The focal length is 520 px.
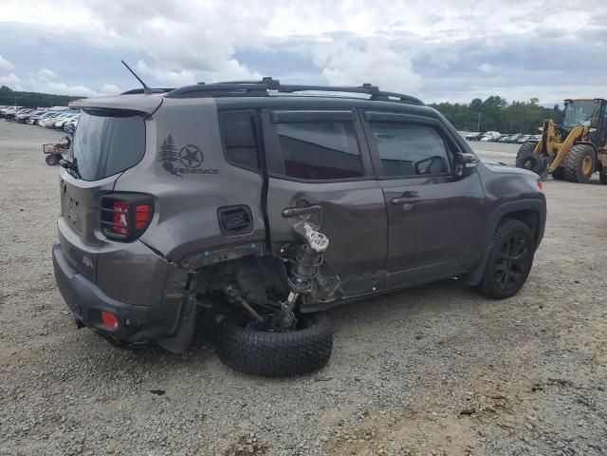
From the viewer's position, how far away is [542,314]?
4629mm

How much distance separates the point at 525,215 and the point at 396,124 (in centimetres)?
194

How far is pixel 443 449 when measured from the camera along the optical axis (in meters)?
2.76

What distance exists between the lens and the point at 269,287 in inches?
144

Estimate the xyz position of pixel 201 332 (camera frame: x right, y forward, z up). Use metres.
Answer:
(-0.81, 4.09, -0.82)

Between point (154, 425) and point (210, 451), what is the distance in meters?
0.42

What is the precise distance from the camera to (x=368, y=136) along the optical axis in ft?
12.9

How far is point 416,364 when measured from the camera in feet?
12.1

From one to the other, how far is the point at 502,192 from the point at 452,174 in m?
0.63

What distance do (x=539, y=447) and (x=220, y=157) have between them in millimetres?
2476

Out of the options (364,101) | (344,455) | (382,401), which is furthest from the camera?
(364,101)

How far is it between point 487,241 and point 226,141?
265 cm

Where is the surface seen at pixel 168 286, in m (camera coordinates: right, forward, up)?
(-0.80, 3.06, -0.35)

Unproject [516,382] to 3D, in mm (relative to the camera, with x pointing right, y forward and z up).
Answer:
(1426, 3451, -1032)

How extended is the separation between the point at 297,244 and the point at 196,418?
1.24 meters

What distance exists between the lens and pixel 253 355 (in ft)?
11.0

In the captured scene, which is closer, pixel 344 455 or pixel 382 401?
pixel 344 455

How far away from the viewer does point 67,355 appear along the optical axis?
366 centimetres

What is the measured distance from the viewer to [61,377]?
11.1ft

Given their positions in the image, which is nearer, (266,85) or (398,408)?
(398,408)

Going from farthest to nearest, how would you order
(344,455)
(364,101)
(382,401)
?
1. (364,101)
2. (382,401)
3. (344,455)

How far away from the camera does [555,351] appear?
3904mm

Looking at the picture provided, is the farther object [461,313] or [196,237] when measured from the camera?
[461,313]
